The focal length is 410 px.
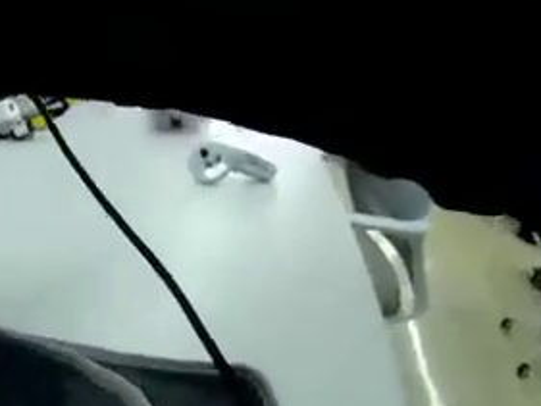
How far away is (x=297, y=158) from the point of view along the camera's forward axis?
80.2cm

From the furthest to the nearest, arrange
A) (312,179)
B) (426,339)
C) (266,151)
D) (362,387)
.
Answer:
(426,339) → (266,151) → (312,179) → (362,387)

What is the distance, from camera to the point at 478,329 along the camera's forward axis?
1.883 metres

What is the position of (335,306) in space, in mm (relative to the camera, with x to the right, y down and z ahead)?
(58, 84, 335)

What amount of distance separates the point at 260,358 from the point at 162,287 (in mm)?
108

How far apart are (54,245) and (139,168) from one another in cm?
28.0

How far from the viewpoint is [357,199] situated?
1138 mm

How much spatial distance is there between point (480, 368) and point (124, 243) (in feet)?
5.957

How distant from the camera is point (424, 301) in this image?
33.30 inches

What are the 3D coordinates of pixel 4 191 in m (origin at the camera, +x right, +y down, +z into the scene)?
(-0.362, -0.028, 0.481)

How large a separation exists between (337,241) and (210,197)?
17.8 cm

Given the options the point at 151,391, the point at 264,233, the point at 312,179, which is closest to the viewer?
the point at 151,391

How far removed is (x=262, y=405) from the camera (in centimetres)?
20.7

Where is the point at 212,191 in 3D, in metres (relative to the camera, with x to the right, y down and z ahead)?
(-0.079, -0.016, 0.559)

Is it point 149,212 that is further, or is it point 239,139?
point 239,139

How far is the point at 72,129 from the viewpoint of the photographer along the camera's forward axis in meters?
0.885

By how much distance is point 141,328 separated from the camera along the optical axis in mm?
267

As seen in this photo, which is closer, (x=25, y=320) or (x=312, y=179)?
(x=25, y=320)

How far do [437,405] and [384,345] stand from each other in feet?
4.605

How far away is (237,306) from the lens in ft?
1.024

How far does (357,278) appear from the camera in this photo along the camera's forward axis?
1.276ft

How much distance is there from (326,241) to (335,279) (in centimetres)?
8.1

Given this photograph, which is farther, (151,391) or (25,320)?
(25,320)
